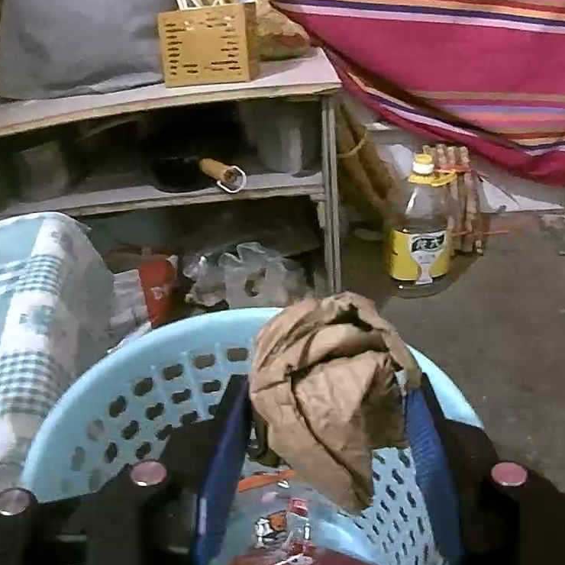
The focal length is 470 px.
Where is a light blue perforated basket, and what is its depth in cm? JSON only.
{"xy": [165, 379], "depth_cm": 29.7}
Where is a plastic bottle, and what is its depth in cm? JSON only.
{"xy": [415, 227], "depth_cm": 104.6}
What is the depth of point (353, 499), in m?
0.11
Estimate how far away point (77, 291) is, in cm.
42.7
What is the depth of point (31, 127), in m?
0.66
